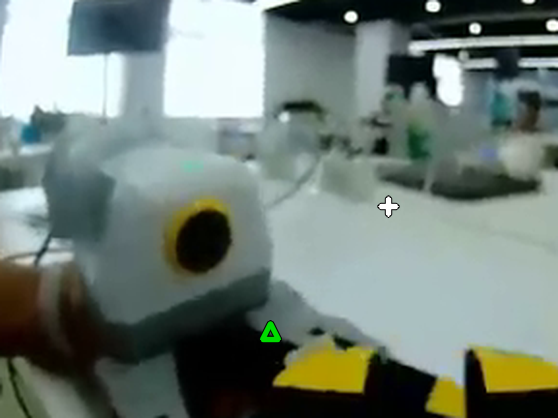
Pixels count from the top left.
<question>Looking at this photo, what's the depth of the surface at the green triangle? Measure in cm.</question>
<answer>16.0 cm</answer>
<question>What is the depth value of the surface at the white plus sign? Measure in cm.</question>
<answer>65.7 cm</answer>
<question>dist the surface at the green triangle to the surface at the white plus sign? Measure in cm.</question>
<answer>53.2 cm</answer>
